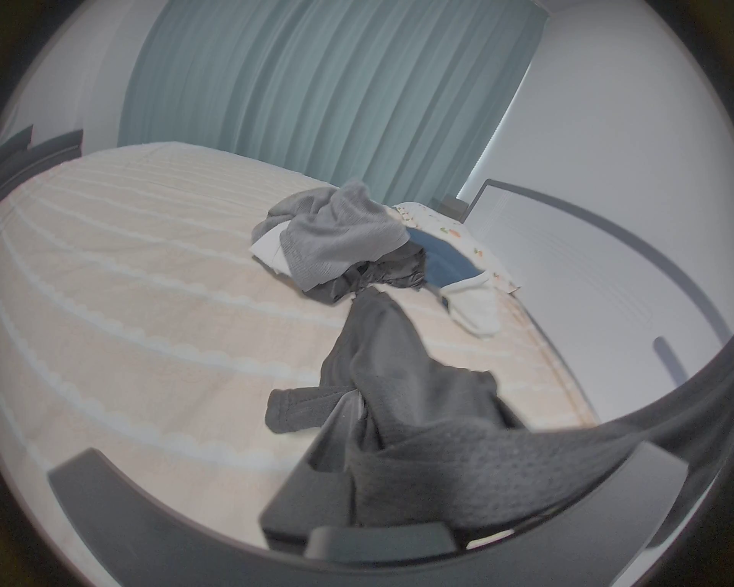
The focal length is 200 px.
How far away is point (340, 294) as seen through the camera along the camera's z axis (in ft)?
0.875

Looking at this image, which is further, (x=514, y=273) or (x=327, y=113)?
(x=327, y=113)

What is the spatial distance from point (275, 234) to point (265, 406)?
0.222 meters

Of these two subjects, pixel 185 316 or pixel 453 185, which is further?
pixel 453 185

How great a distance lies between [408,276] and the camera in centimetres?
38.7

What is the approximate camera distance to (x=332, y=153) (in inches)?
46.48

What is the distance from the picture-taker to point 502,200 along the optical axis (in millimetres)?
854

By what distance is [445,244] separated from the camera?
0.395 metres

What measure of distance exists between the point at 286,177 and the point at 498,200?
3.524 ft

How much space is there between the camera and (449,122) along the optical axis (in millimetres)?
1063

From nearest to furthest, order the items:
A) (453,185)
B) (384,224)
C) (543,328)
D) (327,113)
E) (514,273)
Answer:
(384,224) → (543,328) → (514,273) → (327,113) → (453,185)

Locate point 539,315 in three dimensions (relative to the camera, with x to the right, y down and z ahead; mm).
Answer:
(596, 76, 543)

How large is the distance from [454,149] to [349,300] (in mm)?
1551

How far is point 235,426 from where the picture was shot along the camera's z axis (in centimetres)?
11.3

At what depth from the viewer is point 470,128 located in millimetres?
1076

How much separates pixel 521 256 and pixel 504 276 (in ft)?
0.408

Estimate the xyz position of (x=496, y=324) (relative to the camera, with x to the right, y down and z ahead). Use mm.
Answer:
(262, 63, 352)

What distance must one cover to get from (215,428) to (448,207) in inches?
59.78

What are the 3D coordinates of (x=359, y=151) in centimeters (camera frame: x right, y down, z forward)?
(-4.4, -96.6, 118.4)

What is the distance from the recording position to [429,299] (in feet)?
1.312

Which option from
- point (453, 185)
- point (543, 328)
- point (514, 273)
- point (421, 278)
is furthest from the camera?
point (453, 185)

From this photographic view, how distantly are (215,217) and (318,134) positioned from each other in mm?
1228

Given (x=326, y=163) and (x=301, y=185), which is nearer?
(x=301, y=185)
